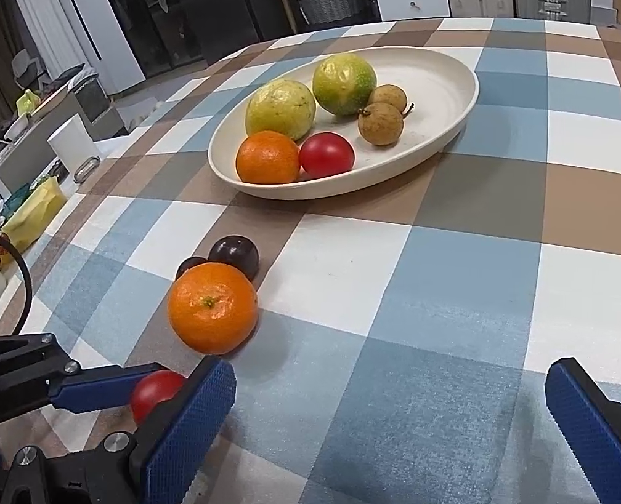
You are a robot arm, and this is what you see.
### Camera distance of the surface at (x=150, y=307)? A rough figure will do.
I'd estimate 23 cm.

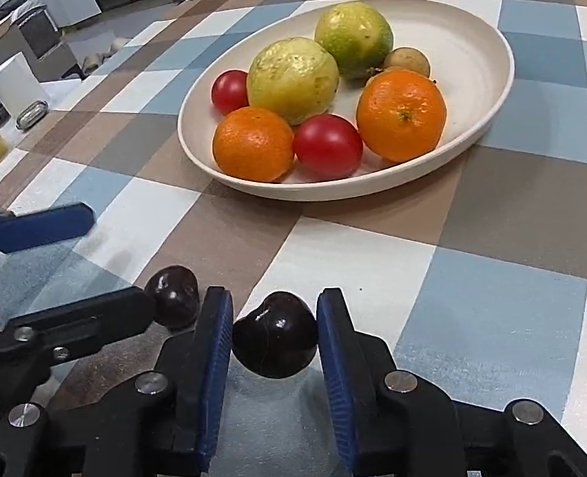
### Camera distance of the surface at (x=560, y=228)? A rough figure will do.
I'd estimate 16 cm.

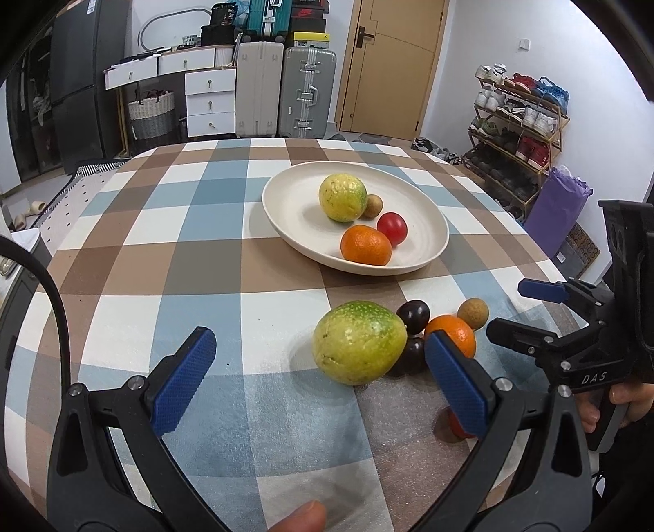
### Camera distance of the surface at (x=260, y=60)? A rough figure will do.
I'd estimate 137 cm.

